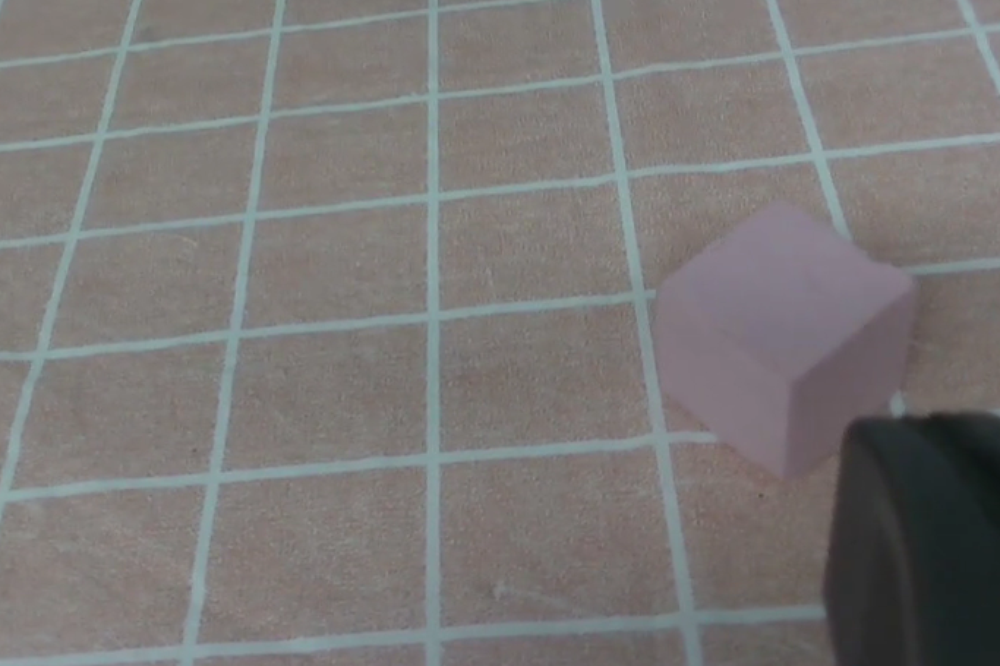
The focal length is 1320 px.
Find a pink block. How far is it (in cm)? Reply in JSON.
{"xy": [785, 309], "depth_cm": 25.1}
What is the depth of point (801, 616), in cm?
24.3
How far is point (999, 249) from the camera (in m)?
0.297
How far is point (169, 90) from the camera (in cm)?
38.8
